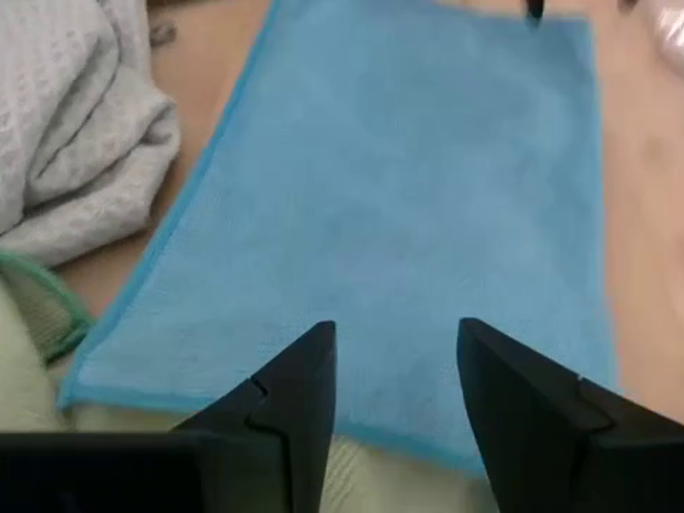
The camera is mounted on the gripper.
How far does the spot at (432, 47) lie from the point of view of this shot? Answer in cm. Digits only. 27.4
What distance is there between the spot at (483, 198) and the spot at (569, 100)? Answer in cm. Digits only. 10.4
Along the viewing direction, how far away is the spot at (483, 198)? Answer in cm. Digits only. 21.8
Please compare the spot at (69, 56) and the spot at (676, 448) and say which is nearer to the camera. spot at (676, 448)
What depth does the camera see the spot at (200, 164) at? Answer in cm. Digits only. 19.7
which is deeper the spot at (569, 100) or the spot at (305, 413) spot at (569, 100)
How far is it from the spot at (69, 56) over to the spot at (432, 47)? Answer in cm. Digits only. 19.1
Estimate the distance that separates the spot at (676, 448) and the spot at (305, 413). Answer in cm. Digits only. 4.6
